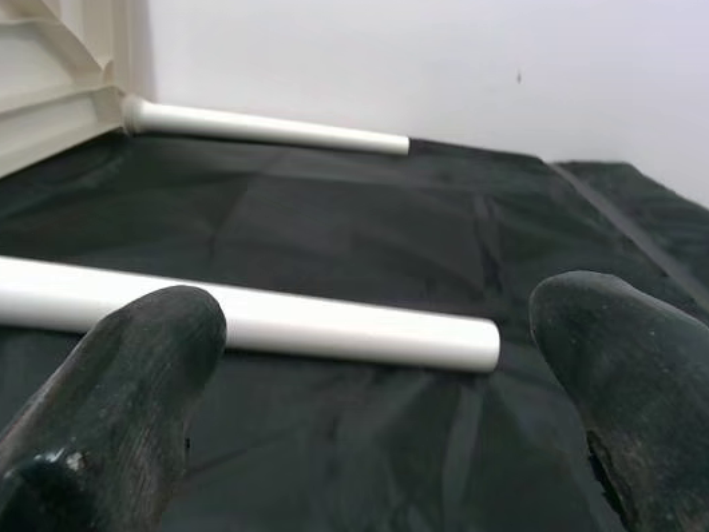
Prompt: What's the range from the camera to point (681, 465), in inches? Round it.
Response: around 3 inches

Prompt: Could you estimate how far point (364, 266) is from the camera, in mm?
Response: around 408 millimetres

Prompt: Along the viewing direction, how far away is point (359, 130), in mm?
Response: around 735 millimetres

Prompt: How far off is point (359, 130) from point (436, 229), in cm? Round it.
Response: around 28 centimetres

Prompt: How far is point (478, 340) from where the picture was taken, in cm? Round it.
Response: around 30 centimetres

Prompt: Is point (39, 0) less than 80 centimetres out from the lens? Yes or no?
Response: yes

